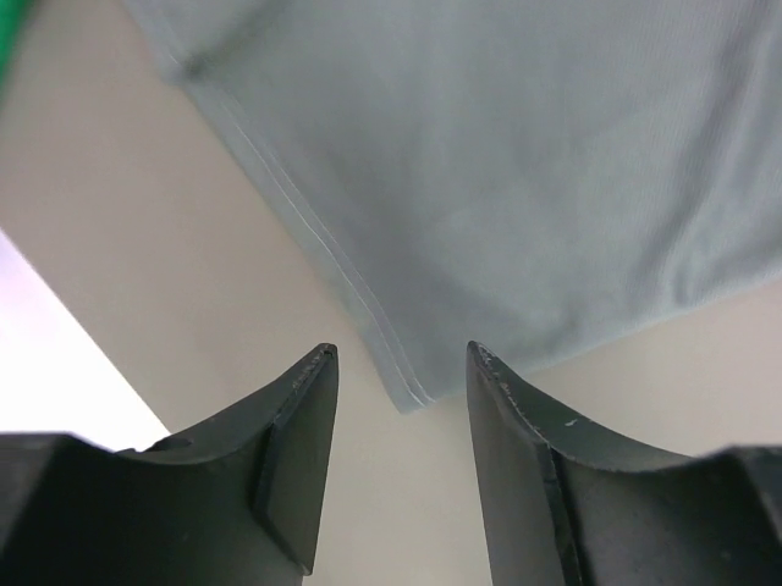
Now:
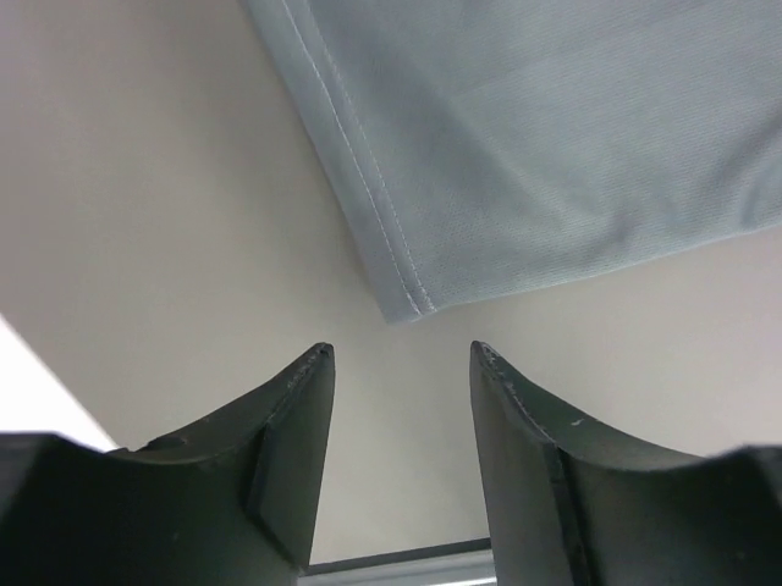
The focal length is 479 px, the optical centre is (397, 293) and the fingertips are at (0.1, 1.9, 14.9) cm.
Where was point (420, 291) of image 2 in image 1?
[418, 386]
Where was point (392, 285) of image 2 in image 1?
[398, 384]
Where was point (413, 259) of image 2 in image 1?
[410, 361]
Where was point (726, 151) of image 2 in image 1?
[645, 245]
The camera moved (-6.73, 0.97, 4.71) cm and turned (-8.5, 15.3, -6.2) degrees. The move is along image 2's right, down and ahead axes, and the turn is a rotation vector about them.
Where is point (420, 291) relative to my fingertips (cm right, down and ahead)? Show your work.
In image 1: (418, 386)
Lens distortion: small
Corrected for the turn = (418, 386) rotated by (8.5, -15.3, 6.2) degrees = (283, 310)
Disparity in x = 283 - 420 = -137 px
Pixels from centre = 283 - 397 = -114 px
Depth = (focal length * move right - pixels from centre * move ahead) / disparity = (479 * (-6.73) - (-114) * 4.71) / (-137) = (-3223.67 - (-536.94)) / (-137) = -2686.73 / (-137) = 19.6 cm
Right of the camera = (x - centre x) * depth / focal length = (420 - 397) * 19.6 / 479 = 0.9 cm
Down from the camera = (y - centre y) * depth / focal length = (291 - 293) * 19.6 / 479 = -0.1 cm
Offset = (right, down, depth) - fingertips = (0.9, -0.1, 19.6) - (0.1, 1.9, 14.9) = (0.8, -2.0, 4.7) cm
Is that point where the fingertips would close? no
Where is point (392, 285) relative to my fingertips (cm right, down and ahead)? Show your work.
In image 1: (398, 384)
Lens distortion: small
Corrected for the turn = (398, 384) rotated by (8.5, -15.3, 6.2) degrees = (262, 306)
Disparity in x = 262 - 392 = -130 px
Pixels from centre = 262 - 397 = -135 px
Depth = (focal length * move right - pixels from centre * move ahead) / disparity = (479 * (-6.73) - (-135) * 4.71) / (-130) = (-3223.67 - (-635.85)) / (-130) = -2587.82 / (-130) = 19.9 cm
Right of the camera = (x - centre x) * depth / focal length = (392 - 397) * 19.9 / 479 = -0.2 cm
Down from the camera = (y - centre y) * depth / focal length = (285 - 293) * 19.9 / 479 = -0.3 cm
Offset = (right, down, depth) - fingertips = (-0.2, -0.3, 19.9) - (0.1, 1.9, 14.9) = (-0.3, -2.2, 5.0) cm
Is that point where the fingertips would close? no
